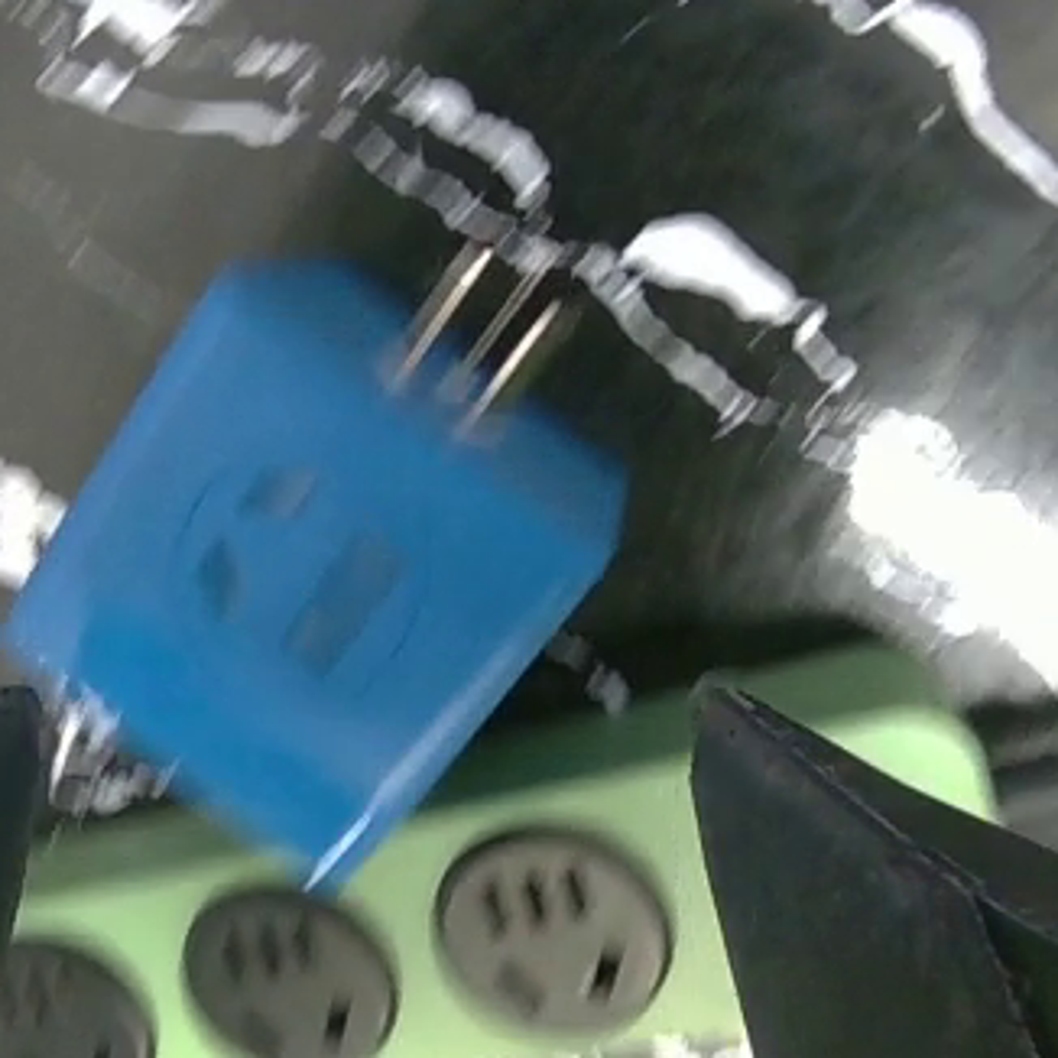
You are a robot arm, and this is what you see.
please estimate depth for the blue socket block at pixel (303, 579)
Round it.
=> 16cm
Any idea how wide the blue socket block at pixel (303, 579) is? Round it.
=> 6cm
